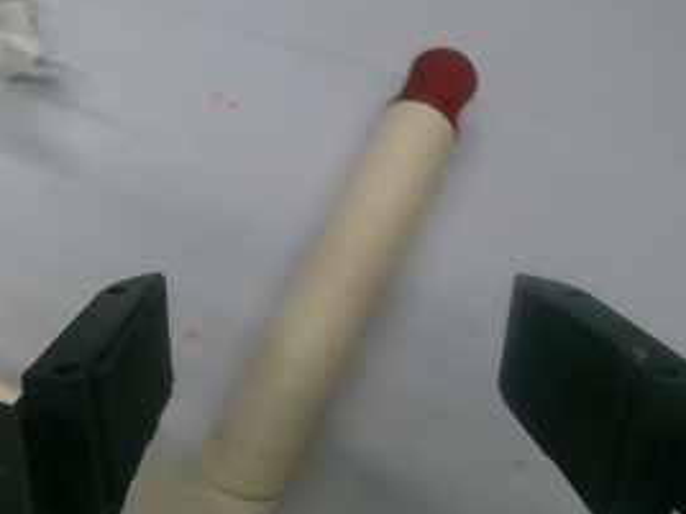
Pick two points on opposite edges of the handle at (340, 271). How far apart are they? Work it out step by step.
Actual span ≈ 2.4 cm
Edges: (306, 254), (381, 293)
Span in pixels = √((381 - 306)² + (293 - 254)²) = 85 px
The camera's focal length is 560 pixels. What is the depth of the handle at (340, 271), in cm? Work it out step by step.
Distance from the camera = focal length × actual span / span in pixels = 560 × 2.4 / 85 = 15.8 cm
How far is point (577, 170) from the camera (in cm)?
18.4
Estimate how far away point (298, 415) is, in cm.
13.7
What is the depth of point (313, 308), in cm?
15.1
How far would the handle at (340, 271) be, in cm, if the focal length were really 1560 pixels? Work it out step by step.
Distance from the camera = focal length × actual span / span in pixels = 1560 × 2.4 / 85 = 44.0 cm
